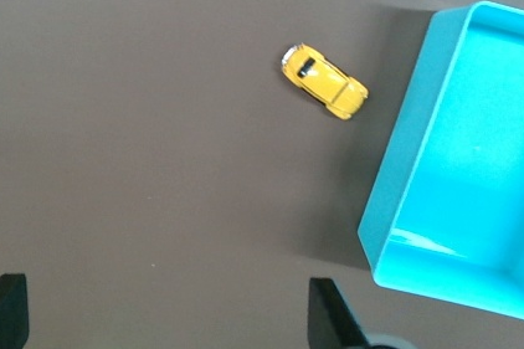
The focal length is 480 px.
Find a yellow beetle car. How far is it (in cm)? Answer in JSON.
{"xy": [307, 68], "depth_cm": 55.6}
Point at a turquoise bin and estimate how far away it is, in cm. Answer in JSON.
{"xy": [481, 220], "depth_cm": 61.6}
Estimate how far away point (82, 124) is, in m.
0.603
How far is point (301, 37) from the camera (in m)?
0.577
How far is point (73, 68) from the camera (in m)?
0.589
